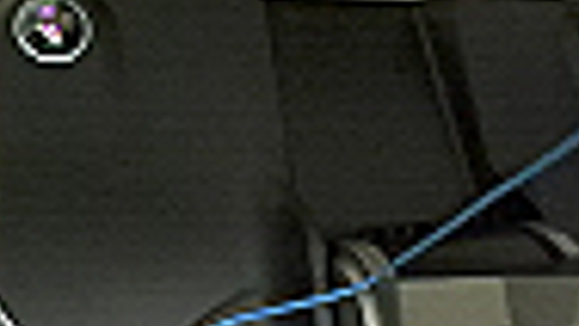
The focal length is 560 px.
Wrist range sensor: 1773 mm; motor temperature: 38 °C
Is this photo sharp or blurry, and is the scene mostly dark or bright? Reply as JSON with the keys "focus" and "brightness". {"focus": "blurry", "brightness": "dark"}
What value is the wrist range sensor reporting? The wrist range sensor is reporting 1773 mm.
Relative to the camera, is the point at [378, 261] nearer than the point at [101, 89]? Yep
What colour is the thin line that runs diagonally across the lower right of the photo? Blue
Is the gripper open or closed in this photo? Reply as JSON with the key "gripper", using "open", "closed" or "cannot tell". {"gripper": "cannot tell"}
